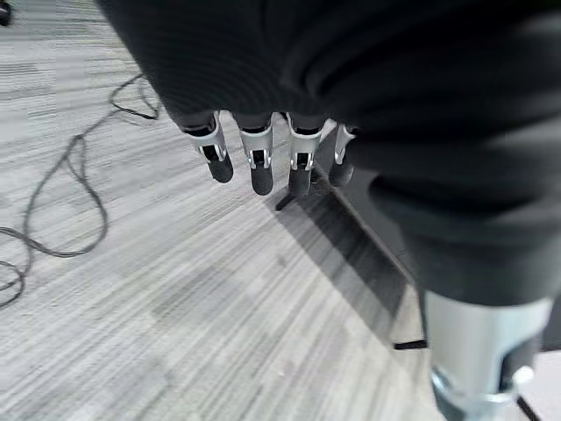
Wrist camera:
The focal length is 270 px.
Of the two, the spot at pixel (371, 17) and the spot at pixel (359, 171), which one is farther back? spot at pixel (359, 171)
Find the distance between the spot at pixel (507, 342) and the camera. (Unit: cm) A rough figure will do. 7
i need the depth for the spot at pixel (60, 36)
(Unit: cm) A rough figure will do. 68
I'd like the distance from the camera to the spot at pixel (251, 301). (Unit: cm) A rough figure will do. 69
Need the closer of the spot at pixel (66, 360) and the spot at pixel (446, 388) to the camera. spot at pixel (446, 388)
Please compute the straight-line distance between the spot at pixel (507, 342) and the spot at pixel (446, 388). (Unit: cm) A rough figure will do. 3
